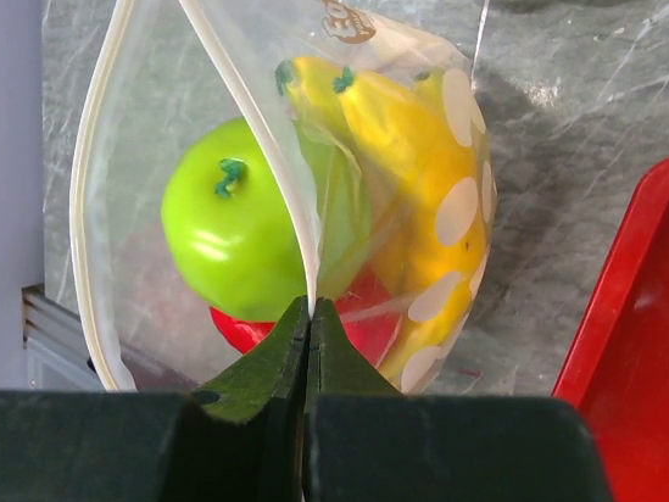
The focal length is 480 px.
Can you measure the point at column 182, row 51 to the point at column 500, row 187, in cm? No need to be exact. 31 cm
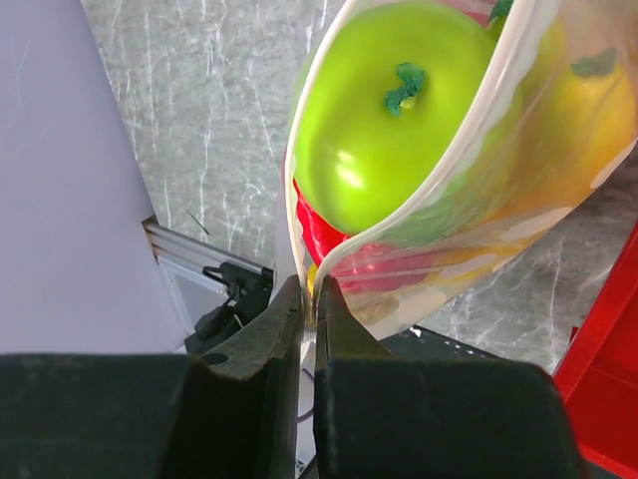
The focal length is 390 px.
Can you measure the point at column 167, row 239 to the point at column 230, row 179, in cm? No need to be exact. 24 cm
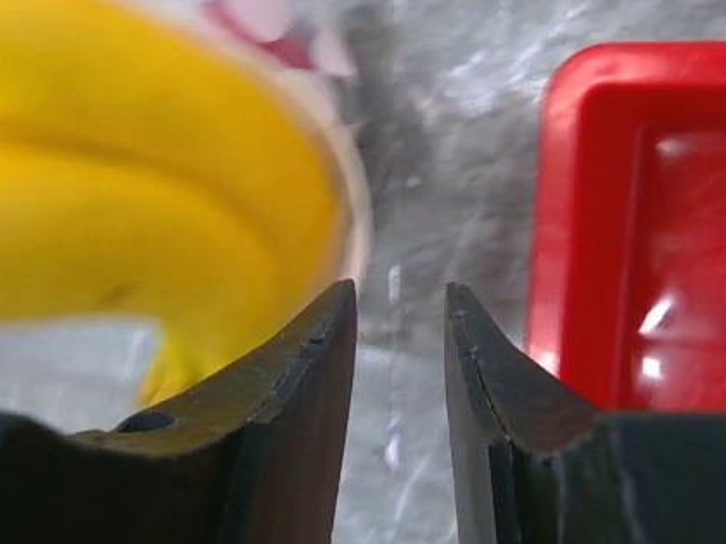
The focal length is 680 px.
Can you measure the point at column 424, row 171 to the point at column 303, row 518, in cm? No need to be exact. 24 cm
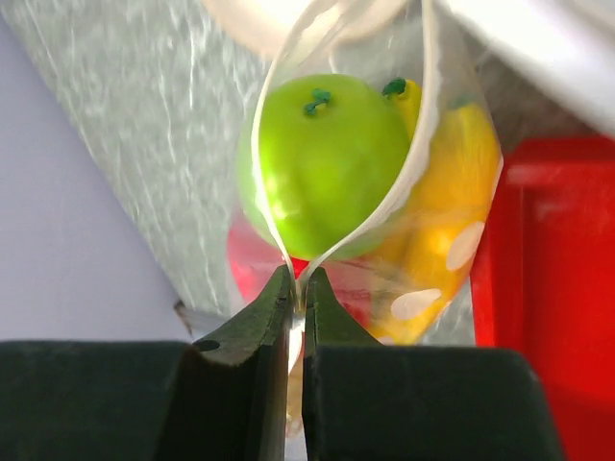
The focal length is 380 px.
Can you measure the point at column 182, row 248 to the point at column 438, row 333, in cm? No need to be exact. 43 cm
